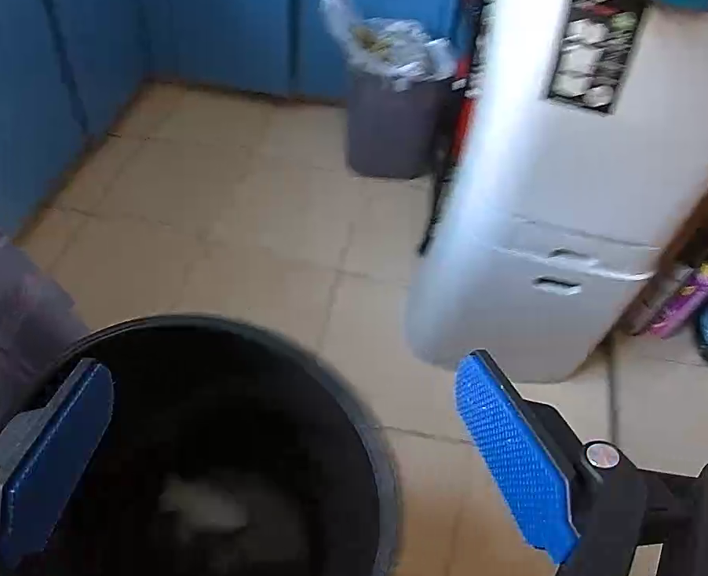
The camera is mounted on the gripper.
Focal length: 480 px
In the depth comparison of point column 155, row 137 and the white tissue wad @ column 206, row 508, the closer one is the white tissue wad @ column 206, row 508.
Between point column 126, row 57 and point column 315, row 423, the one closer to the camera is point column 315, row 423.
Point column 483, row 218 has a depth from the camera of 604 millimetres.
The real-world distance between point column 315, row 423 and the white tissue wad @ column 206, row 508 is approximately 190 millimetres.
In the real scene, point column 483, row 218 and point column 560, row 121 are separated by 180 millimetres, point to point.
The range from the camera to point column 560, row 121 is 451 millimetres.
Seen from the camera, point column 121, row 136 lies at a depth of 1149 millimetres.
